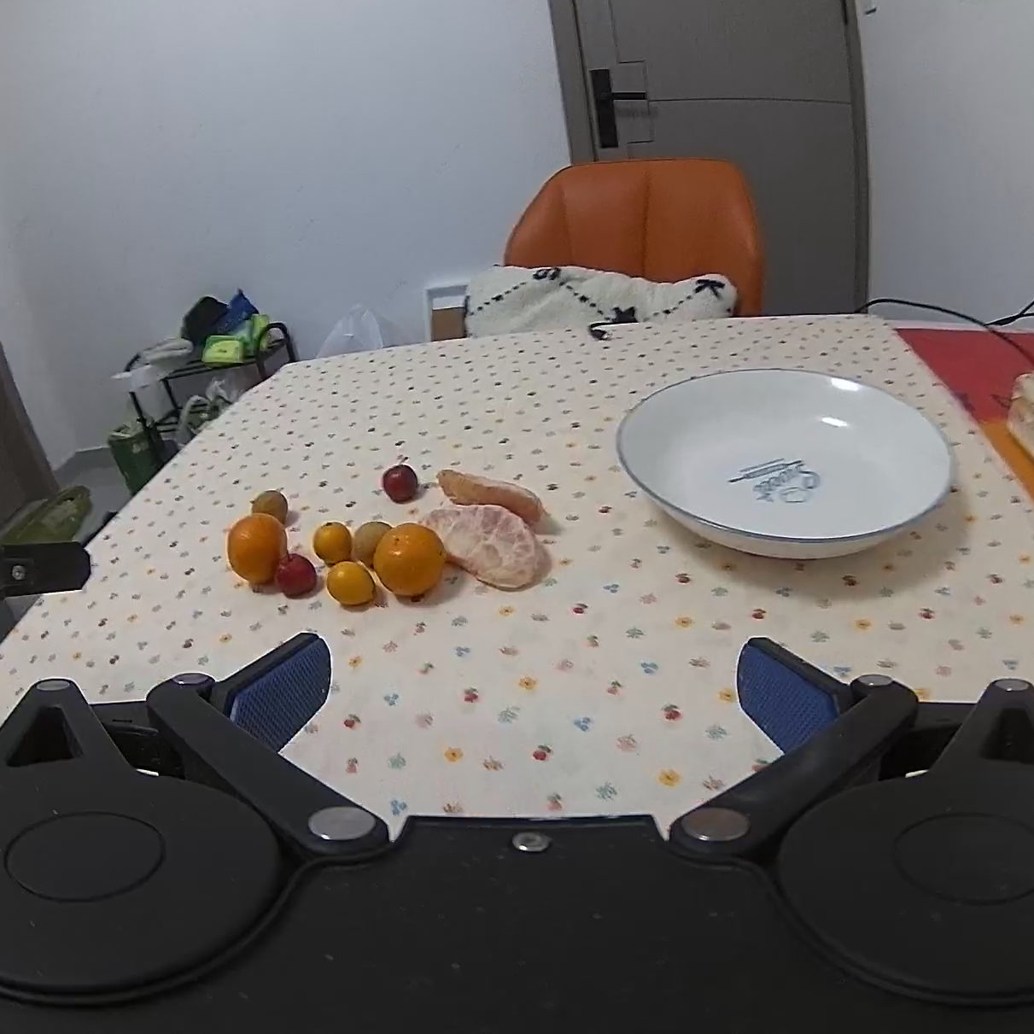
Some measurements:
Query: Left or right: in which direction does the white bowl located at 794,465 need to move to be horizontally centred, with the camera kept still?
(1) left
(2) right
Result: 1
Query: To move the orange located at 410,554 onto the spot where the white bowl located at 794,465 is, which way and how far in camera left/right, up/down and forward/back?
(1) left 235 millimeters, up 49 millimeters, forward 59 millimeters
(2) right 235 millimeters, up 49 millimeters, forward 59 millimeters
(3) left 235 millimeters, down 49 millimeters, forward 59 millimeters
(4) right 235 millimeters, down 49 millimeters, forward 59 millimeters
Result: 2
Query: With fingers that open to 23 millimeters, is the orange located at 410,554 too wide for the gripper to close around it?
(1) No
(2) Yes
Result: 2
